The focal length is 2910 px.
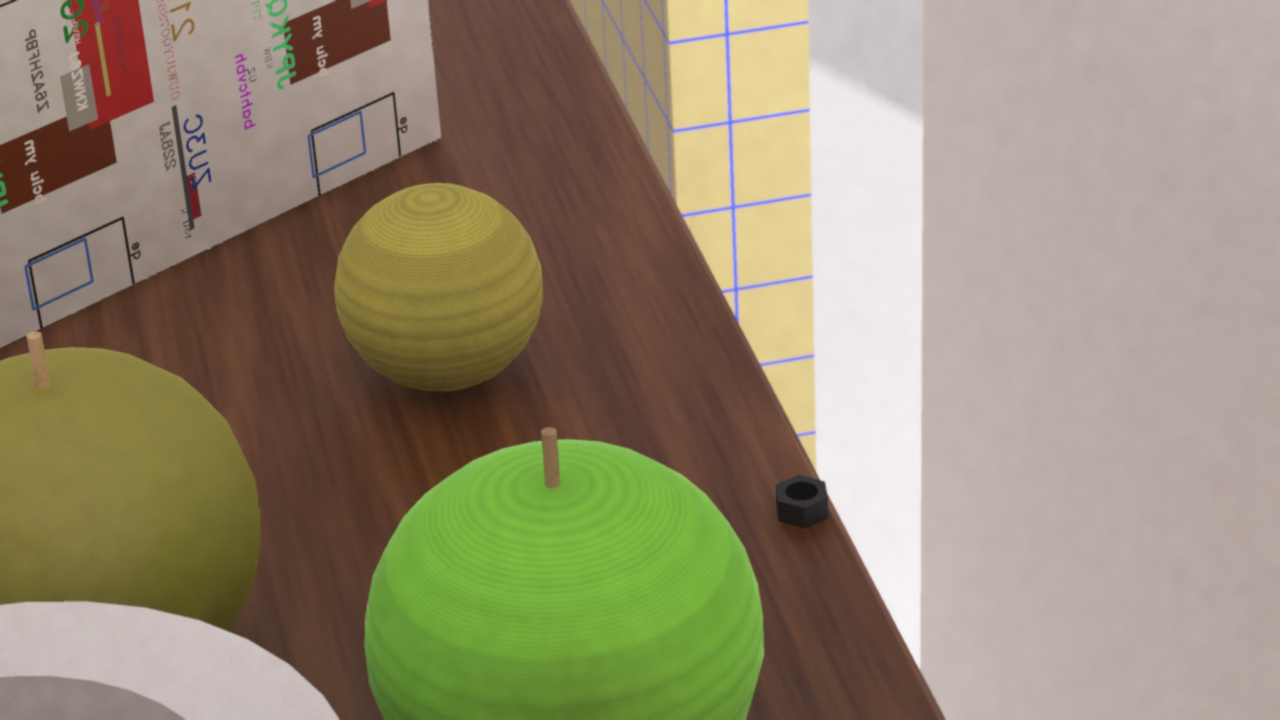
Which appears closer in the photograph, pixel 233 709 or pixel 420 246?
pixel 233 709

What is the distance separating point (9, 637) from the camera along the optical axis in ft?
1.51

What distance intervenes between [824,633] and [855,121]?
1999 millimetres

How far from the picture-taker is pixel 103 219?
2.077 feet

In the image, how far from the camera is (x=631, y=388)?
0.60 metres

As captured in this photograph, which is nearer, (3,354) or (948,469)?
(3,354)

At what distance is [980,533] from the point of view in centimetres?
140.0

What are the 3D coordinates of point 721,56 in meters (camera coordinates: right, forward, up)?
(0.048, 1.715, 0.179)

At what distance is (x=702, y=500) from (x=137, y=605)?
0.10 meters

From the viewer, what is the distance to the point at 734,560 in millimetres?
472

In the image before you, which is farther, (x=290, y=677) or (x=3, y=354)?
(x=3, y=354)

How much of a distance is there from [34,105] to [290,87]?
0.07 meters

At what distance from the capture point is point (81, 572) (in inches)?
19.03

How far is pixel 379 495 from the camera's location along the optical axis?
574 mm

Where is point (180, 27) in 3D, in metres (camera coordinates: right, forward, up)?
(-0.099, 0.629, 0.072)

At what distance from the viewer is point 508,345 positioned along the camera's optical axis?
588 millimetres

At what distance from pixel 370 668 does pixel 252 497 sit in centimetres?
5.1
